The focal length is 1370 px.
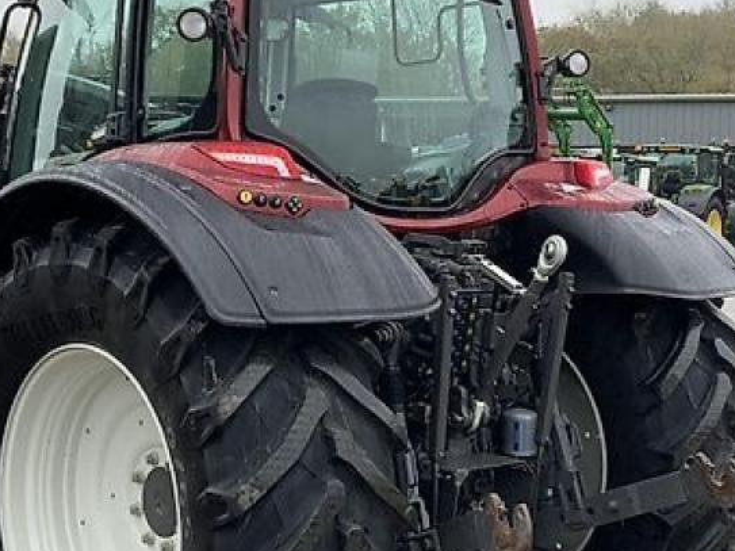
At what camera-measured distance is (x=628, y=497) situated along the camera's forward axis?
11.5 ft

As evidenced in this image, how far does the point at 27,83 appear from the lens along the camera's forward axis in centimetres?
420

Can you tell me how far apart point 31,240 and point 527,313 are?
123 centimetres

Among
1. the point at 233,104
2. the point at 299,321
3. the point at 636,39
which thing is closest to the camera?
the point at 299,321

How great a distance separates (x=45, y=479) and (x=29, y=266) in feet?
2.00

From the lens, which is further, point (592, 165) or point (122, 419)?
point (592, 165)

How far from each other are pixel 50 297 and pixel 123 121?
2.08 feet

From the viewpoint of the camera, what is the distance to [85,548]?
3.52m

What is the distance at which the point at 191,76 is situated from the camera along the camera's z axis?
3482mm

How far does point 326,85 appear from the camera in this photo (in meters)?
3.54

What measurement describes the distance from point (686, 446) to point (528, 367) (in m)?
0.51

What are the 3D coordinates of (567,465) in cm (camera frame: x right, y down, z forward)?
(52, 50, 358)

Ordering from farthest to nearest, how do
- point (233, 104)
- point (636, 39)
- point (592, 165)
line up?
point (636, 39)
point (592, 165)
point (233, 104)

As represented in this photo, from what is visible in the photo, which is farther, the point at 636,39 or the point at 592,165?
the point at 636,39

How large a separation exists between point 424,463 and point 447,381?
8.0 inches

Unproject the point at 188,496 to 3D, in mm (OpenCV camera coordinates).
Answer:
(-377, 466, 2897)

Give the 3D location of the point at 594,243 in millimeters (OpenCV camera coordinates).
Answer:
(620, -88, 3741)

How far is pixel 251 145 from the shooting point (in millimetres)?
3304

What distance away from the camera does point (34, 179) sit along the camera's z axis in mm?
3274

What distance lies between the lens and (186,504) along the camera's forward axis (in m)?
2.92

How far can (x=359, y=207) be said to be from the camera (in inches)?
136

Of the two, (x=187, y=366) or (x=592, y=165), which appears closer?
(x=187, y=366)

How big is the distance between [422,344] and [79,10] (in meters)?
1.50
